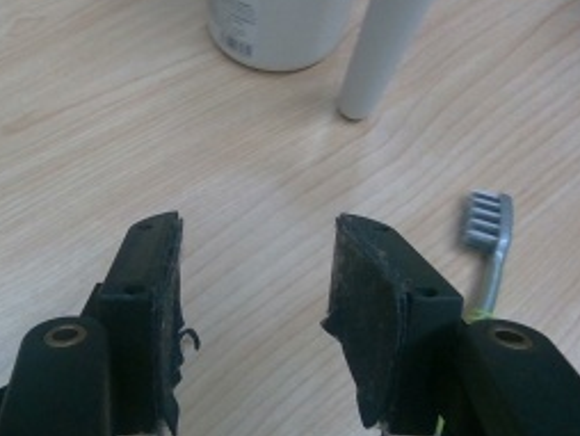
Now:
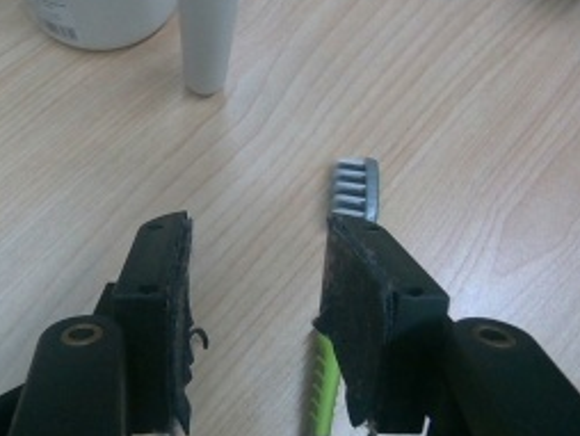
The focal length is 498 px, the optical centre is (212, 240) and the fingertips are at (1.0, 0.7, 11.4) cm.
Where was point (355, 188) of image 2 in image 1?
[490, 215]
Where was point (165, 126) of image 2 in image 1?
[313, 140]
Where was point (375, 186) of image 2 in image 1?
[509, 217]
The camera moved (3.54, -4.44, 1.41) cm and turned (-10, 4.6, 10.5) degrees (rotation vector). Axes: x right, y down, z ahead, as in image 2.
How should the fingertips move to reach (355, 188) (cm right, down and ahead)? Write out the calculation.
In image 1: (490, 215)
Lens distortion: small
Corrected for the turn = (490, 215) rotated by (10, -4.6, -10.5) degrees = (431, 83)
Parallax in y = 83 − 188 = -105 px
Pixels from centre = 83 − 240 = -157 px
Depth = (focal length × move down − pixels from centre × move ahead) / parallax = (498 × (-4.44) − (-157) × 1.41) / (-105) = (-2211.12 − (-221.37)) / (-105) = -1989.75 / (-105) = 18.9 cm
Right of the camera = (x − centre x) × depth / focal length = (355 − 212) × 18.9 / 498 = 5.4 cm
Down from the camera = (y − centre y) × depth / focal length = (188 − 240) × 18.9 / 498 = -2.0 cm
Offset = (right, down, depth) − fingertips = (5.4, -2.0, 18.9) − (1.0, 0.7, 11.4) = (4.4, -2.7, 7.5) cm
Would the fingertips close on that exact spot? no
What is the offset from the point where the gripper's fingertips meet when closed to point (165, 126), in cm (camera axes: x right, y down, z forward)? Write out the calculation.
In image 1: (313, 140)
Lens distortion: small
Corrected for the turn = (313, 140) rotated by (10, -4.6, -10.5) degrees = (248, 33)
Parallax in y = 33 − 126 = -93 px
Pixels from centre = 33 − 240 = -207 px
Depth = (focal length × move down − pixels from centre × move ahead) / parallax = (498 × (-4.44) − (-207) × 1.41) / (-93) = (-2211.12 − (-291.87)) / (-93) = -1919.25 / (-93) = 20.6 cm
Right of the camera = (x − centre x) × depth / focal length = (165 − 212) × 20.6 / 498 = -1.9 cm
Down from the camera = (y − centre y) × depth / focal length = (126 − 240) × 20.6 / 498 = -4.7 cm
Offset = (right, down, depth) − fingertips = (-1.9, -4.7, 20.6) − (1.0, 0.7, 11.4) = (-2.9, -5.4, 9.2) cm
Would the fingertips close on that exact spot? no
